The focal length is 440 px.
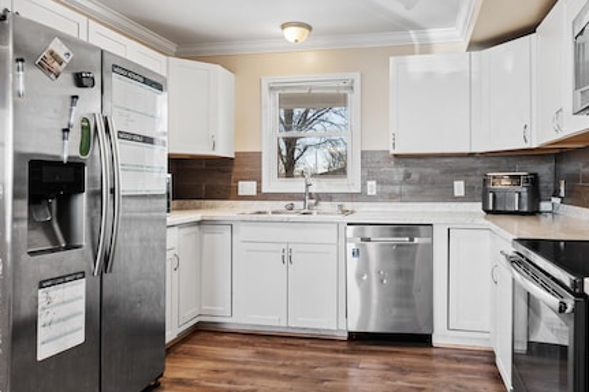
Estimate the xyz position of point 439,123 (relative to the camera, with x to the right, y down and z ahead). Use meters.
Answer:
(1.11, -0.55, 3.25)

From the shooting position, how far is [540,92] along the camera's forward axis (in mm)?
2454

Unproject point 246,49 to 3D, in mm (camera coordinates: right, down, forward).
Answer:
(-420, -1316, 3956)

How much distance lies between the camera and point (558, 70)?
211 cm

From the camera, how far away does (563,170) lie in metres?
3.04

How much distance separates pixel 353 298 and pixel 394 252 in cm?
45

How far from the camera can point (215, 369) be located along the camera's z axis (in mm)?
2795

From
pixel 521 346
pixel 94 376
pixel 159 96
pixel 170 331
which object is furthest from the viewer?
pixel 170 331

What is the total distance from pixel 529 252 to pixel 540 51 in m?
1.53

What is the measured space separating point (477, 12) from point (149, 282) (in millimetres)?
2465

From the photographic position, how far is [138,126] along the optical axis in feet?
7.58

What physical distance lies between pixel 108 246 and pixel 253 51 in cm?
246

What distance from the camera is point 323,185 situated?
12.5ft

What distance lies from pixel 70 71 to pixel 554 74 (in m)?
2.32

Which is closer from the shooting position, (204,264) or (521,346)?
(521,346)

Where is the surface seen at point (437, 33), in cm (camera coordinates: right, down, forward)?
(117, -133, 344)

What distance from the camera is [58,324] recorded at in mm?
1869

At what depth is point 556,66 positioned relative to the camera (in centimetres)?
213

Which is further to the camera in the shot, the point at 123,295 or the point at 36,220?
the point at 123,295

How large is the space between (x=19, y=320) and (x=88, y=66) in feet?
3.44

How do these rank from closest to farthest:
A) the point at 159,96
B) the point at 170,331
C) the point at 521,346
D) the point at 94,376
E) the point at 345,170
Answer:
1. the point at 521,346
2. the point at 94,376
3. the point at 159,96
4. the point at 170,331
5. the point at 345,170

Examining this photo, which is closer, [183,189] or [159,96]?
[159,96]

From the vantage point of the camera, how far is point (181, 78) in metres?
3.63
